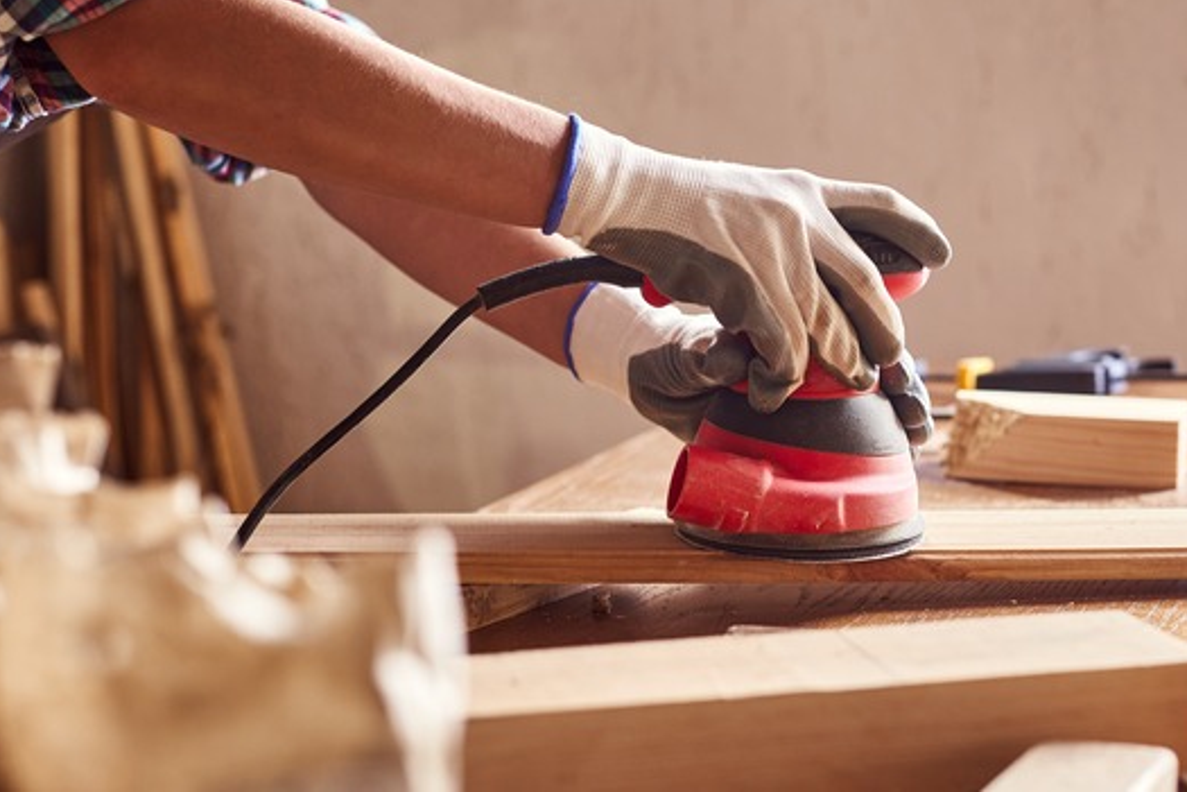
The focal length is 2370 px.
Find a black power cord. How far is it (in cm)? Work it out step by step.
Position in the image: (426, 351)
Endpoints: (231, 541), (602, 256)
Span in the image = sqrt((602 - 231)**2 + (541 - 256)**2) = 468 px
True span ~ 23.5 cm
Distance = focal length * true span / span in the image = 2370 * 23.5 / 468 = 119.0 cm
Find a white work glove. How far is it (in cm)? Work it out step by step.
Position in the image: (749, 250)
Endpoints: (564, 173), (903, 326)
Span in the image = sqrt((903 - 564)**2 + (326 - 173)**2) = 372 px
True span ~ 18.1 cm
Distance = focal length * true span / span in the image = 2370 * 18.1 / 372 = 115.3 cm
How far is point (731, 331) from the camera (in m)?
1.164
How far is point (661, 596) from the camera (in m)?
1.145
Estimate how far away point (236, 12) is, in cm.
111.0
